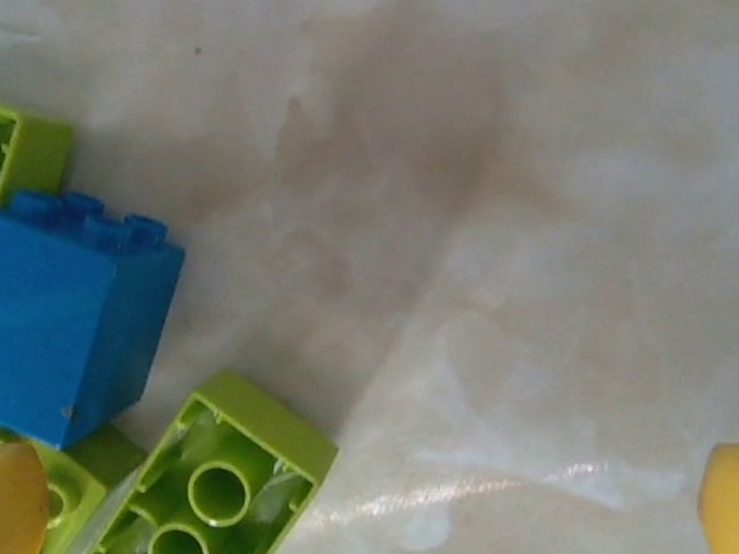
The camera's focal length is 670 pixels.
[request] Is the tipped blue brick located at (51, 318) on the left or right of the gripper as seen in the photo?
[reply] The tipped blue brick located at (51, 318)? left.
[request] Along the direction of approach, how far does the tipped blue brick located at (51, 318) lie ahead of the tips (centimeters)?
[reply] 4 cm or so.
